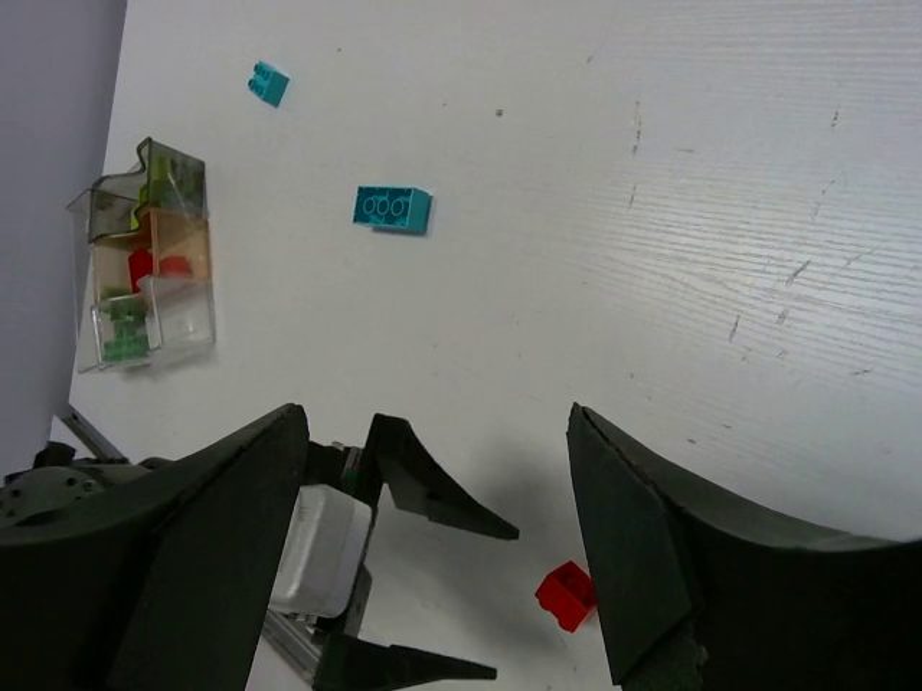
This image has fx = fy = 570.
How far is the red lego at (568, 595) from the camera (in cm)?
32.0
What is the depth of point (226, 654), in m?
0.100
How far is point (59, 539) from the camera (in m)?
0.062
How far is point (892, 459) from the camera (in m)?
0.273
